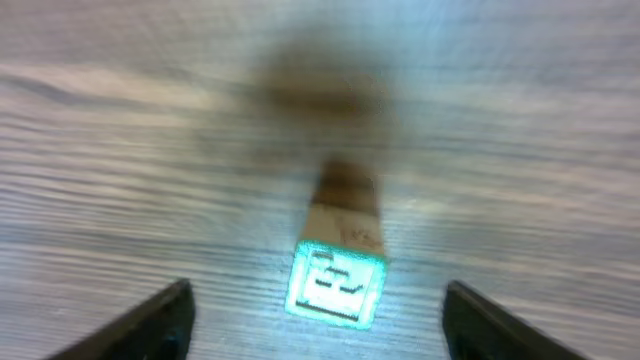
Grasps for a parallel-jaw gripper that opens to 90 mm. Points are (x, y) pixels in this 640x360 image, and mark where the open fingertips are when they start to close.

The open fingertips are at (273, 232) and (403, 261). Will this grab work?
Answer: Yes

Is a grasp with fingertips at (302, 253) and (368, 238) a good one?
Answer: No

